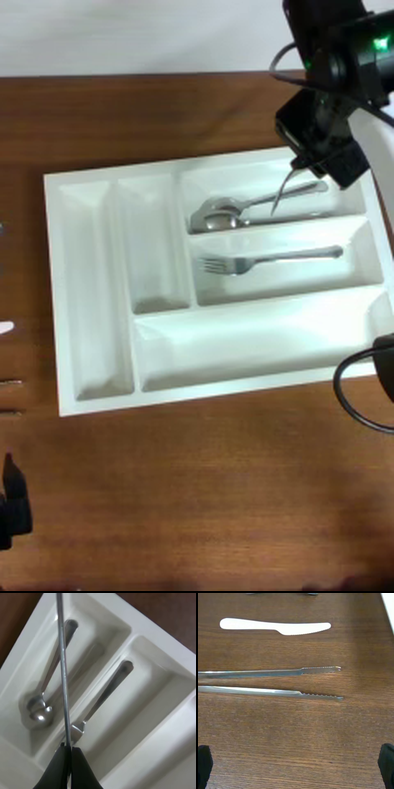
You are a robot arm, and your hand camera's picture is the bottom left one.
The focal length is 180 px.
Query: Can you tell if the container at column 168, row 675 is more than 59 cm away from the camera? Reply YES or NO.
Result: NO.
